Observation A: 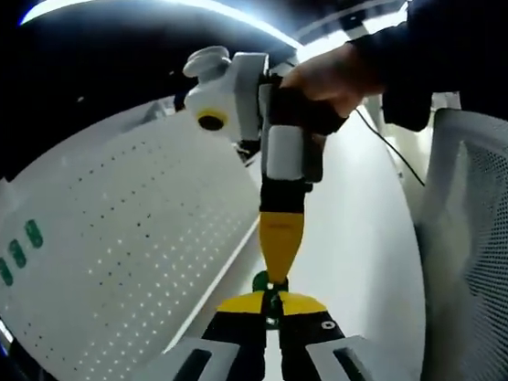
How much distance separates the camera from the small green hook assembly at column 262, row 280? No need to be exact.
12 cm

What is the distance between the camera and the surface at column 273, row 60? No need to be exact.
473 cm

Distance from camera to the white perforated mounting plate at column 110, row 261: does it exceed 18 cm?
Yes

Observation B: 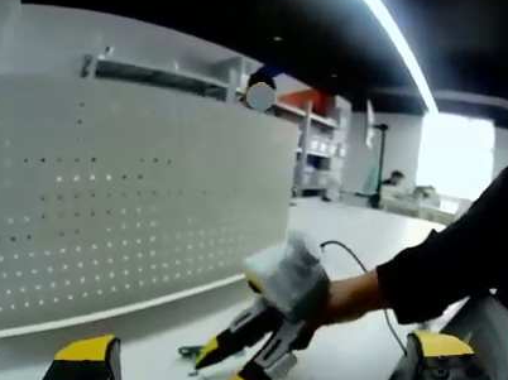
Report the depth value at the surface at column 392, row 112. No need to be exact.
500 cm

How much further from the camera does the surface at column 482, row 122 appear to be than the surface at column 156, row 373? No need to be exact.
341 cm

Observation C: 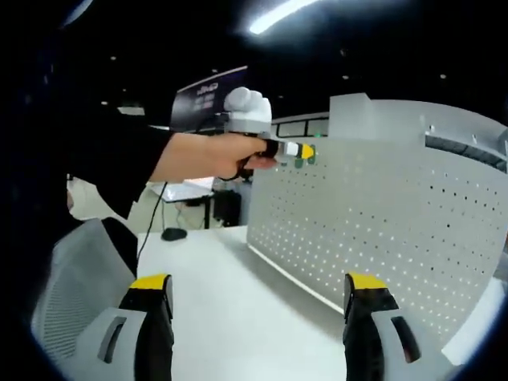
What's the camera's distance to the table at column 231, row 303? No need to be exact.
30 cm

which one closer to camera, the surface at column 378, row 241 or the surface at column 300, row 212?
The surface at column 378, row 241

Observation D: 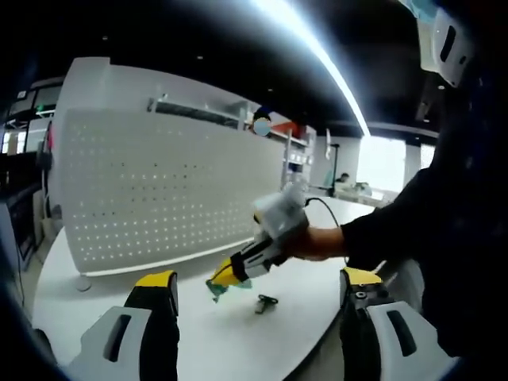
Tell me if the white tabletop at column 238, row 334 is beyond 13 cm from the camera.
Yes

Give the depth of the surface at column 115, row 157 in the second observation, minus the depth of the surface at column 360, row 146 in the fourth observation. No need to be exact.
-419 cm

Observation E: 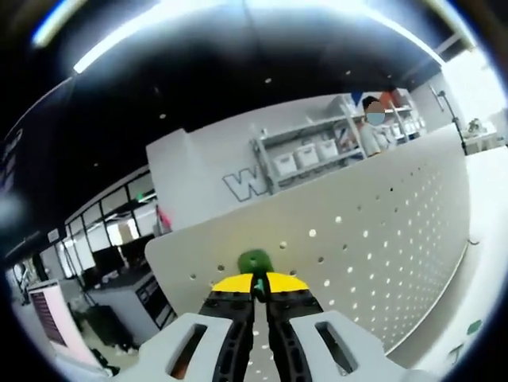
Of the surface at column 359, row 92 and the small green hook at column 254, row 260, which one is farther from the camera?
The surface at column 359, row 92

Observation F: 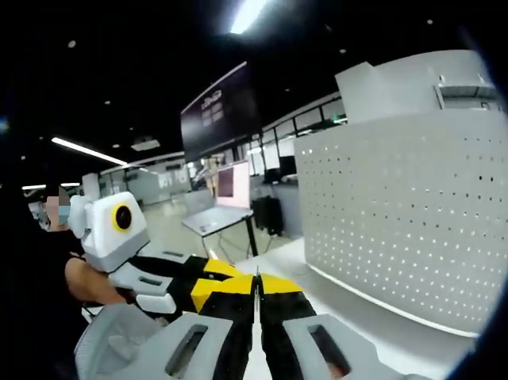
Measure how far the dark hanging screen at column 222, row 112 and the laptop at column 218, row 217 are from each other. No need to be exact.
49 cm

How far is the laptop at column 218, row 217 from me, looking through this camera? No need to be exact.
77 cm

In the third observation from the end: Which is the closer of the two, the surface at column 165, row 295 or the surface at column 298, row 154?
The surface at column 165, row 295

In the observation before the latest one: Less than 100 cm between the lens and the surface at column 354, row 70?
No

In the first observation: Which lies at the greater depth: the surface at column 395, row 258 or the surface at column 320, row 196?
The surface at column 320, row 196

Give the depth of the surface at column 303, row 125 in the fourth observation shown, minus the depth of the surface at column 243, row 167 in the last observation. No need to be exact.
412 cm

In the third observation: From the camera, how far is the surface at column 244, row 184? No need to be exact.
278 cm

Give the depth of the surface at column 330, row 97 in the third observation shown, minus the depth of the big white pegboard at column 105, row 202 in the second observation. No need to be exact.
231 cm

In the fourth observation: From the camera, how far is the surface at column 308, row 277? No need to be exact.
40 cm

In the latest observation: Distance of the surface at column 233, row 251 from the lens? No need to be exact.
238 cm

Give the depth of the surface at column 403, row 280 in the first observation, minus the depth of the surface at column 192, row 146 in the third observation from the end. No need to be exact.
-21 cm

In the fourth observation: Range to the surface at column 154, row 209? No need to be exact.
34 cm

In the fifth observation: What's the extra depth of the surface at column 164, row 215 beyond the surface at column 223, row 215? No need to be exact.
211 cm

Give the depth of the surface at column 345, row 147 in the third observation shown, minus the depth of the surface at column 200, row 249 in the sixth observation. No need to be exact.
-221 cm

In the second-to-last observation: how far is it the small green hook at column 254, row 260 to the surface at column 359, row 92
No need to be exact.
426 cm

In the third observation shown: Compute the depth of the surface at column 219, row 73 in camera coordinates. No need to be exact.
73 cm

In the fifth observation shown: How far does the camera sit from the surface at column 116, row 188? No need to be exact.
289 cm

